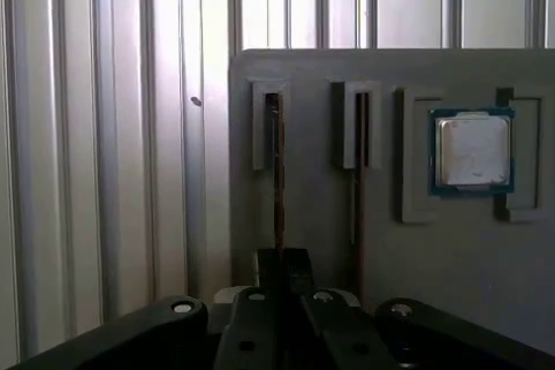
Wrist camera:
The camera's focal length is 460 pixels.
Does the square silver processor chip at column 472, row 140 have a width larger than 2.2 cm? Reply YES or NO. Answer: YES
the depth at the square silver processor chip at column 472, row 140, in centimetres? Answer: 19 cm
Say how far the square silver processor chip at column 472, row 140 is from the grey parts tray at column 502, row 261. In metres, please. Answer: 0.06 m
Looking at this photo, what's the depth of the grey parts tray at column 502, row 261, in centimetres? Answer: 21 cm
